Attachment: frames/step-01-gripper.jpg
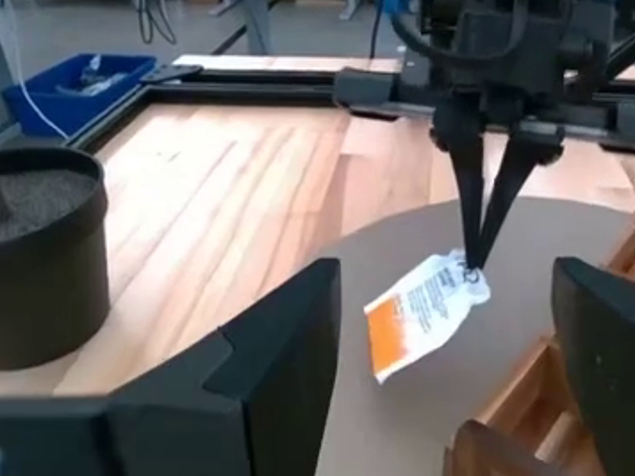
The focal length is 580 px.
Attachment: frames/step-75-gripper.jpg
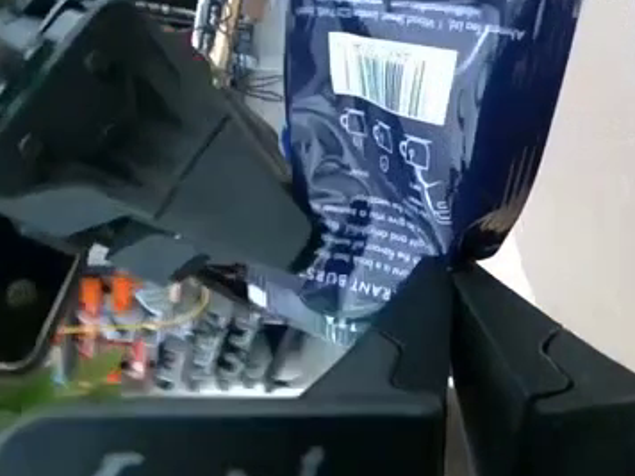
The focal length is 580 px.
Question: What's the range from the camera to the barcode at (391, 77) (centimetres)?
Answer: 10.0 centimeters.

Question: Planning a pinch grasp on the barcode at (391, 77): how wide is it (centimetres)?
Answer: 1.1 centimeters.

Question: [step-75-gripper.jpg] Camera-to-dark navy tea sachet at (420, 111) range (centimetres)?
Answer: 9.9 centimeters.

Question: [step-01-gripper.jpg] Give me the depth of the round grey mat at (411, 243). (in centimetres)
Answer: 44.7 centimeters.

